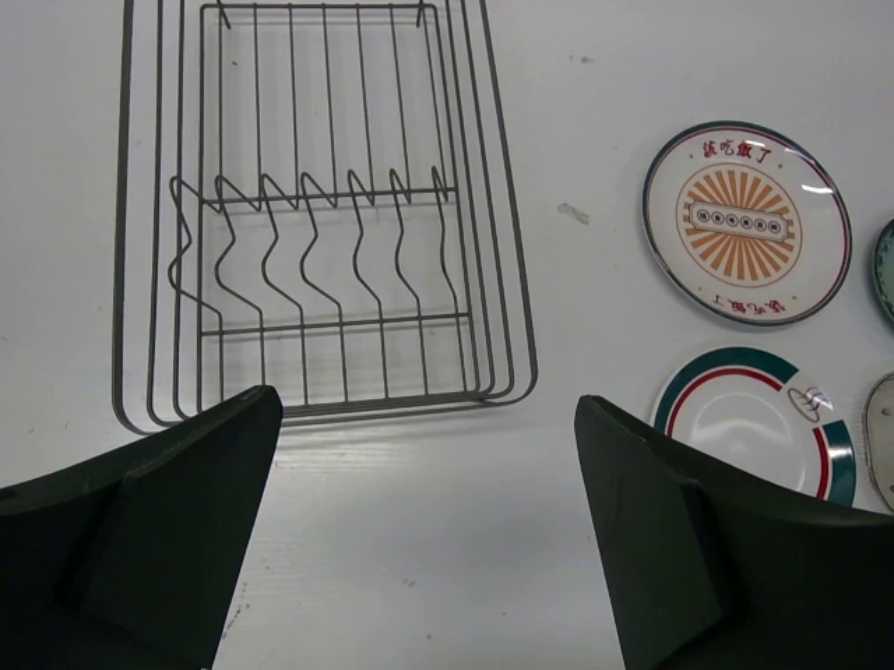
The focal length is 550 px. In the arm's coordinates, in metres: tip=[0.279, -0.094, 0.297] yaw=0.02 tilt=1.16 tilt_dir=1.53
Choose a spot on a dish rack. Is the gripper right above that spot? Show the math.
Dish rack: at (317, 236)
Going straight down, the gripper lands at: (392, 460)
Offset right in the picture ≈ -0.068 m
Offset up in the picture ≈ 0.181 m
Picture right, in the arm's axes = (cos(yaw), sin(yaw)) = (cos(0.02), sin(0.02)) = (1.000, 0.020)
Picture up, in the arm's axes = (-sin(yaw), cos(yaw)) = (-0.020, 1.000)
Move = offset right * picture right + offset up * picture up = -0.068 * (1.000, 0.020) + 0.181 * (-0.020, 1.000) = (-0.072, 0.180) m
Goal = tip + move = (0.279, -0.094) + (-0.072, 0.180) = (0.207, 0.086) m
Length of the move = sqrt((-0.072)^2 + 0.180^2) = 0.194 m
Lined up (within 0.02 m)? 0.194 >= 0.02, so no
